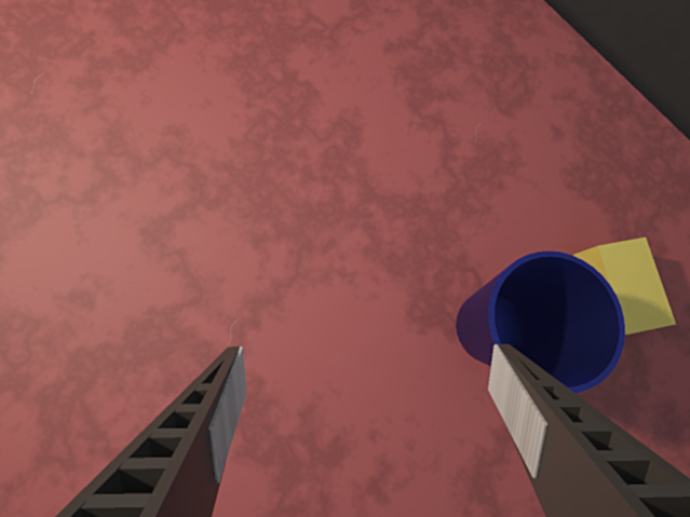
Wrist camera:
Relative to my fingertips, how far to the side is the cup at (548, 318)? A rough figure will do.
0.12 metres right
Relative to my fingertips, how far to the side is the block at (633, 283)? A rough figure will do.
0.18 metres right
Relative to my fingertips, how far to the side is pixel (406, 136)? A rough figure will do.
0.04 metres right
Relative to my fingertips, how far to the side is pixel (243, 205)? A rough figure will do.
0.08 metres left
